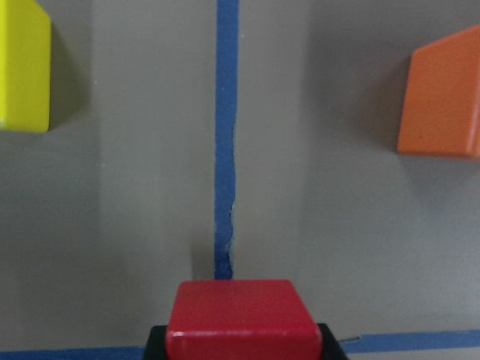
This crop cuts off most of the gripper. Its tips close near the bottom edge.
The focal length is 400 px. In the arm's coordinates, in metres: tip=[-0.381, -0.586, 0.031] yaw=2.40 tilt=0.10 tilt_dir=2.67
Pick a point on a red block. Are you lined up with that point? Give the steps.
Red block: pixel (242, 332)
Spot straight below the gripper: (237, 346)
Error right in the picture: about -0.003 m
Error up in the picture: about 0.019 m
Picture right, in the arm's axes = (cos(yaw), sin(yaw)) = (cos(2.40), sin(2.40)) = (-0.737, 0.675)
Picture up, in the arm's axes = (-sin(yaw), cos(yaw)) = (-0.675, -0.737)
Move = error right * picture right + error up * picture up = -0.003 * (-0.737, 0.675) + 0.019 * (-0.675, -0.737) = (-0.011, -0.016) m
Target = tip + move = (-0.381, -0.586) + (-0.011, -0.016) = (-0.392, -0.602) m
Length of the move = sqrt((-0.011)^2 + (-0.016)^2) = 0.019 m
Lined up (within 0.02 m)? 0.019 < 0.02, so yes
